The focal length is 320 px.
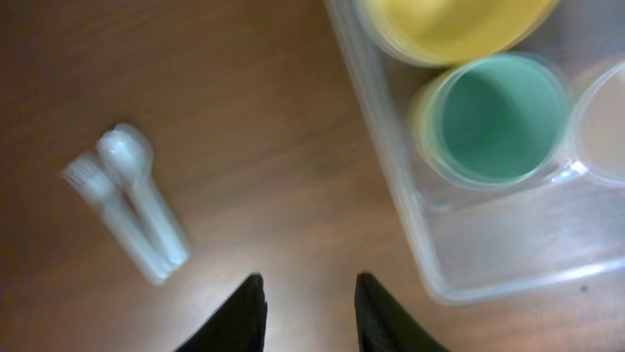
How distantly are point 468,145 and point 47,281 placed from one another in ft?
1.698

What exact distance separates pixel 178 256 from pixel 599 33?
0.458m

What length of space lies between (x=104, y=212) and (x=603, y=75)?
51.2 centimetres

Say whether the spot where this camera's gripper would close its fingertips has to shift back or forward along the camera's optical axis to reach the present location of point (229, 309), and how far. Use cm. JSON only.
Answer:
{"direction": "back", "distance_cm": 2.5}

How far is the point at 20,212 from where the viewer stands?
369 millimetres

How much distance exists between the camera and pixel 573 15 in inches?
10.16

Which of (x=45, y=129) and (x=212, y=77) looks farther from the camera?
(x=45, y=129)

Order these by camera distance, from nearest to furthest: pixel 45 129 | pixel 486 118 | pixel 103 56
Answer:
pixel 486 118 < pixel 103 56 < pixel 45 129

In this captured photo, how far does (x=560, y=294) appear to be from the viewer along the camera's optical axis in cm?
34.1

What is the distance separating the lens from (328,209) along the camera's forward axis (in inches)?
13.10

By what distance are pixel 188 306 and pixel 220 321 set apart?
0.376 meters

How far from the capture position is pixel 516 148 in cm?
22.2

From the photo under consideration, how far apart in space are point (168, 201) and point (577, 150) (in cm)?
41.2

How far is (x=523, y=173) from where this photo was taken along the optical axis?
0.647 feet

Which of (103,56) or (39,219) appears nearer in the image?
(103,56)

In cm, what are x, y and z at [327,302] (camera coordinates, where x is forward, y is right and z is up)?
(37.1, 1.6, -14.7)

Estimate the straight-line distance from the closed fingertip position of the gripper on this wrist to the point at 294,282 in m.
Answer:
0.285

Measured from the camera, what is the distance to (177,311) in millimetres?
395

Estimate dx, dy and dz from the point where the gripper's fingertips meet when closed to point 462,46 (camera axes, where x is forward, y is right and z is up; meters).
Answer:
(0.133, 0.109, 0.128)

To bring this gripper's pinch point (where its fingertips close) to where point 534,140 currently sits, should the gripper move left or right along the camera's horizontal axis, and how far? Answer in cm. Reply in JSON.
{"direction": "right", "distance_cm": 14.6}

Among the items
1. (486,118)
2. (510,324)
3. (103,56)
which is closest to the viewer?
(486,118)

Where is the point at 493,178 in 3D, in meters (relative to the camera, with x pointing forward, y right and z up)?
(0.202, 0.115, -0.001)

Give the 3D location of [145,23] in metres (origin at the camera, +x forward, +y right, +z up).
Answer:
(0.290, -0.155, 0.141)

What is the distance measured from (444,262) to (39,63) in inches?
18.16

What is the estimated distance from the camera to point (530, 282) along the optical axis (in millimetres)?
339

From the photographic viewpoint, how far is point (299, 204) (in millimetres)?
334

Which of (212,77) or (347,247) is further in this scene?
(347,247)
